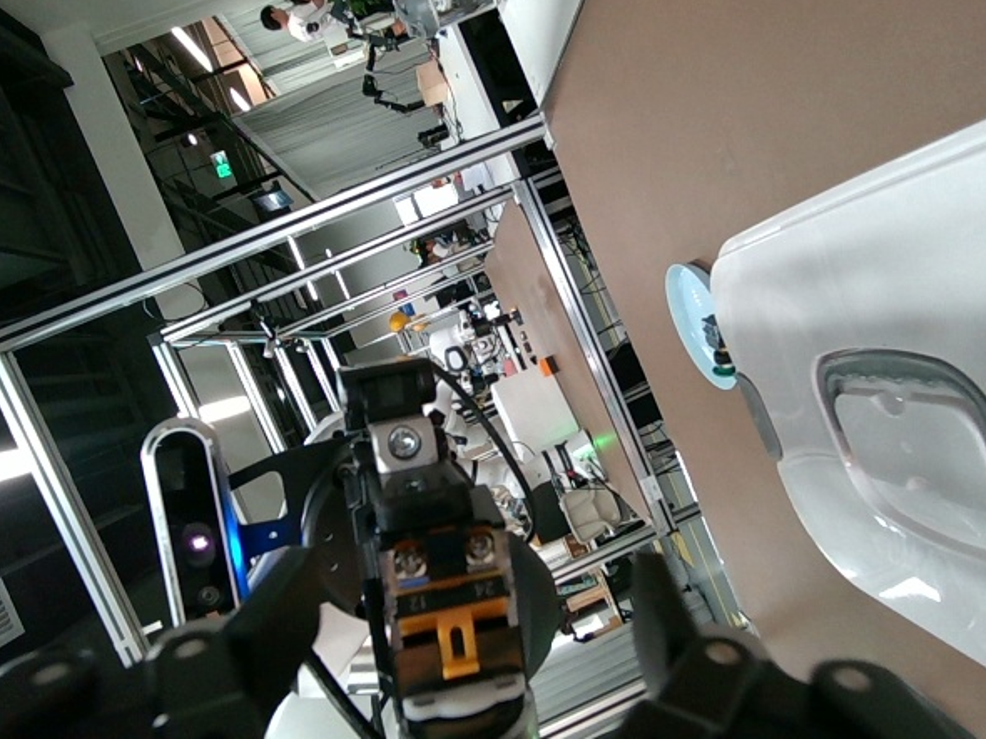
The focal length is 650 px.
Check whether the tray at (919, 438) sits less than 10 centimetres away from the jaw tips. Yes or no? No
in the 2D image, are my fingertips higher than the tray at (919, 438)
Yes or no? No
